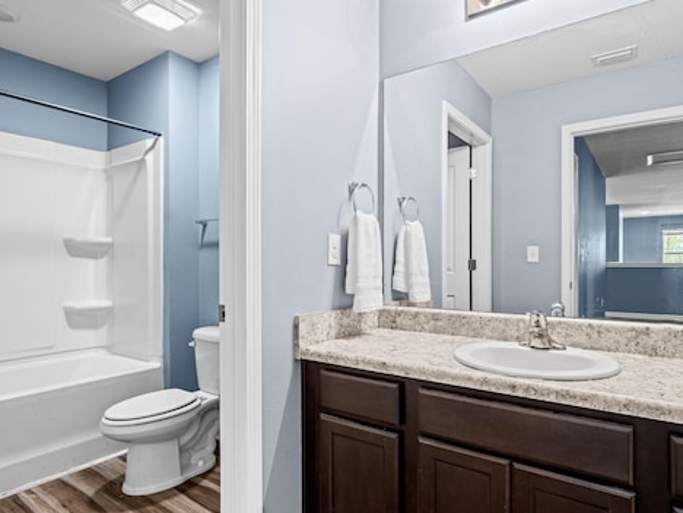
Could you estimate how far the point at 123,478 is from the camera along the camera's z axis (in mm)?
2326

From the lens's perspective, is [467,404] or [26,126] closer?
[467,404]

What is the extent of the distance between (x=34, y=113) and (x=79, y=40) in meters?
0.60

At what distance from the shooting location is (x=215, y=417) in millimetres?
2523

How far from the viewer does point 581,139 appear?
1.60m

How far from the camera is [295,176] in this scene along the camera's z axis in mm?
1611

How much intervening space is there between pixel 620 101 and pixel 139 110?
2.87 metres

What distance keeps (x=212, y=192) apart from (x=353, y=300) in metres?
1.60

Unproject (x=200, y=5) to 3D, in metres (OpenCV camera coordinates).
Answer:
(-0.72, -1.30, 2.36)

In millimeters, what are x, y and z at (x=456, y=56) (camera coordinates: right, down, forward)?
(475, -822, 1824)

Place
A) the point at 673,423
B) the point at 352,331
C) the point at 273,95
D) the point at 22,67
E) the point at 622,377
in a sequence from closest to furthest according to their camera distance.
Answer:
the point at 673,423 → the point at 622,377 → the point at 273,95 → the point at 352,331 → the point at 22,67

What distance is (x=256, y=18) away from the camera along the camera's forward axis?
1.47 meters

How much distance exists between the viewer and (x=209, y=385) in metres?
2.65

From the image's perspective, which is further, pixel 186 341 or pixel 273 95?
pixel 186 341

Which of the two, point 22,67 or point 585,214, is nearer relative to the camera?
point 585,214

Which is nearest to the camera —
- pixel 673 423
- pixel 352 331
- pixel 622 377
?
pixel 673 423

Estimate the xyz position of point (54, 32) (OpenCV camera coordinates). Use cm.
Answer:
(-165, -128, 266)

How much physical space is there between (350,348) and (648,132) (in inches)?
49.1

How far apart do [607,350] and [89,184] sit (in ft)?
10.8

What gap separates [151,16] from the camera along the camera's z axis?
2.46 meters

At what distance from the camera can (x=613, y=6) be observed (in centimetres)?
148

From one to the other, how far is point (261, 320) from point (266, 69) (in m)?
0.84

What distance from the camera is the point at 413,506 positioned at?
1319mm
